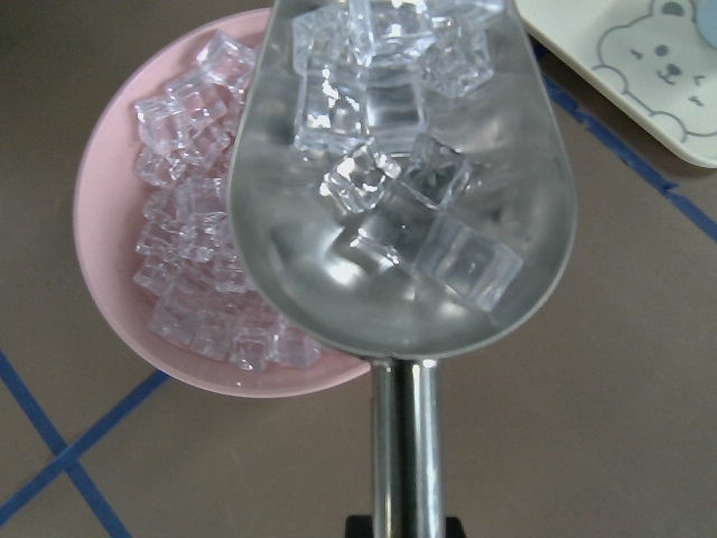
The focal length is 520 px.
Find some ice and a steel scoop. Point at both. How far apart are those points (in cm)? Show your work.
Ice: pixel (476, 266), depth ≈ 14.6 cm
Steel scoop: pixel (392, 318), depth ≈ 13.9 cm
Gap in the image plane ≈ 2.8 cm
Depth gap = 14.6 − 13.9 = 0.7 cm
Total distance = √(gap in the image plane² + depth gap²) = √(2.8² + 0.7²) = 2.9 cm
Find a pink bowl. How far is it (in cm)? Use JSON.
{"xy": [110, 196], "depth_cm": 28.3}
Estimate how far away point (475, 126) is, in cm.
16.4
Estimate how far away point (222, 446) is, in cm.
32.0
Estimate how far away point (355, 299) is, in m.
0.143
